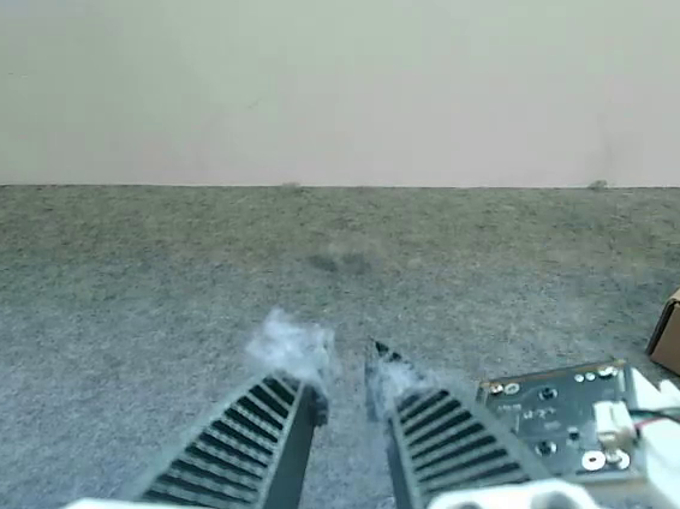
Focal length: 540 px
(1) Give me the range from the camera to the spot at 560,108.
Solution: 43.1 cm, roughly.
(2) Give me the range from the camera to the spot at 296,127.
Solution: 43.5 cm, roughly.
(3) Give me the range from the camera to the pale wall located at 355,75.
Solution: 41.2 cm, roughly.
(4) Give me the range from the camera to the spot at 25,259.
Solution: 35.6 cm, roughly.
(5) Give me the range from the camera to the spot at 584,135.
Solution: 44.5 cm, roughly.
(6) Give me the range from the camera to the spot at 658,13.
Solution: 39.2 cm, roughly.
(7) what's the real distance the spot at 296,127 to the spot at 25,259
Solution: Around 21.2 cm.
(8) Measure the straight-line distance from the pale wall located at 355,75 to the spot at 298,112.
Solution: It comes to 5.2 cm.
